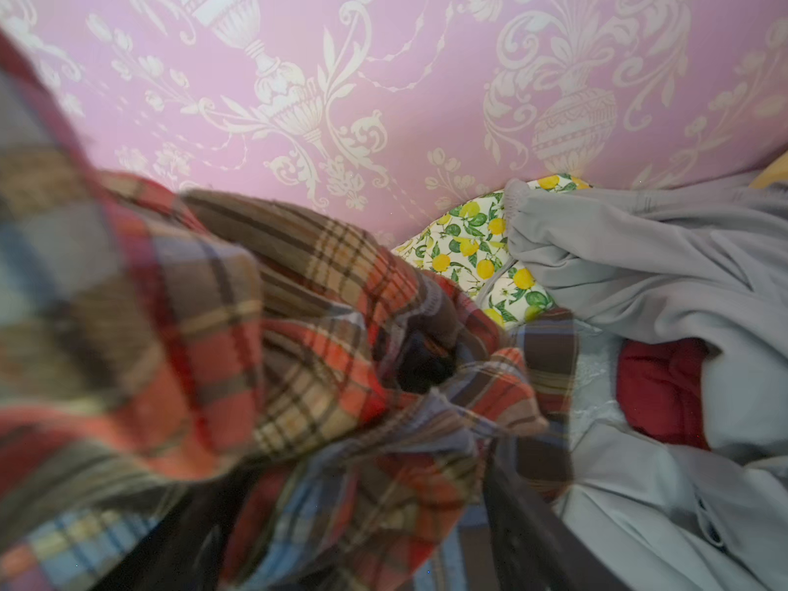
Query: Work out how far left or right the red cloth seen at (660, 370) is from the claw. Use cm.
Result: Right: 26.9 cm.
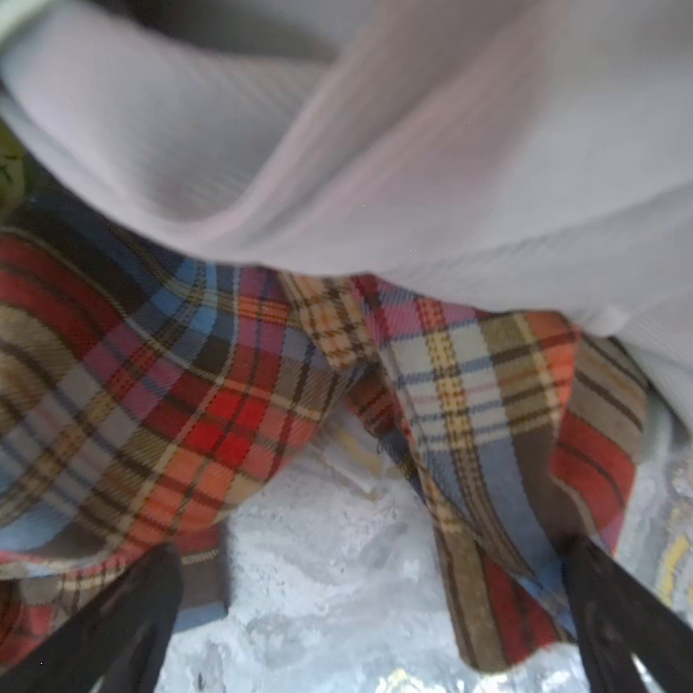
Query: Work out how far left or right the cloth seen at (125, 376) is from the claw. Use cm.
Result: Left: 5.9 cm.
